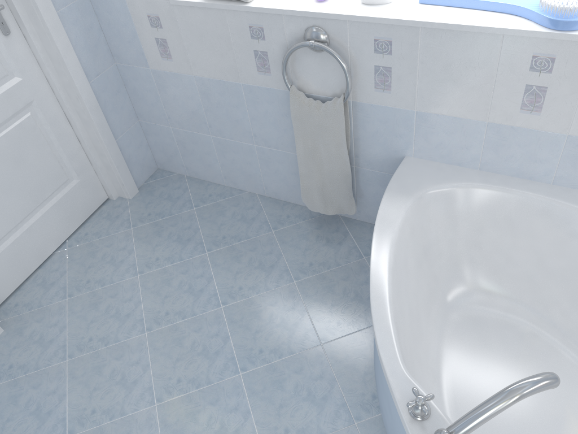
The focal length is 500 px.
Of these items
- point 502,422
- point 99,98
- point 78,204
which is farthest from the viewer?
point 78,204

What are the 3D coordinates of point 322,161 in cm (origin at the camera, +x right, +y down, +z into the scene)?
(14, -24, 215)

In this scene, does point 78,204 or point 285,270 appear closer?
point 285,270

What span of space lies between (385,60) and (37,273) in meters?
1.89

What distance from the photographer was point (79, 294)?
2.31 metres

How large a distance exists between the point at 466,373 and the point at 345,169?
3.02ft

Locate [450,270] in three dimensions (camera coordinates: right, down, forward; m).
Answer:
(0.63, 0.21, 1.97)

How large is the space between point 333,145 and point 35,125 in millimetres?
1348

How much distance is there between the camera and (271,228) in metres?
2.45

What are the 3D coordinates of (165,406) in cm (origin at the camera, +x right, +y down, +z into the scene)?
(-46, 71, 187)

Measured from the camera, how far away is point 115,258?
8.00 ft

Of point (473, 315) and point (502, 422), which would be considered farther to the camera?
point (473, 315)

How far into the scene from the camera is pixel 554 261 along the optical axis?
180 centimetres

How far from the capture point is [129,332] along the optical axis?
2125mm

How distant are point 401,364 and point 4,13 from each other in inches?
78.7

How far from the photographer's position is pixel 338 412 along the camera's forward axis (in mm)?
1771

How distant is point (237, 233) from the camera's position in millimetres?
2455

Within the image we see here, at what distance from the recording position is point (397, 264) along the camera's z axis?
5.58 feet

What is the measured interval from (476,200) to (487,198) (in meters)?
0.04

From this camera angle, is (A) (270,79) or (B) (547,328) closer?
(B) (547,328)

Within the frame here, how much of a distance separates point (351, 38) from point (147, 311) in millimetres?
1404

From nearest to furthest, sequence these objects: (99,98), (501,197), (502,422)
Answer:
(502,422), (501,197), (99,98)

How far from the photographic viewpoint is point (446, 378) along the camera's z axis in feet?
5.85
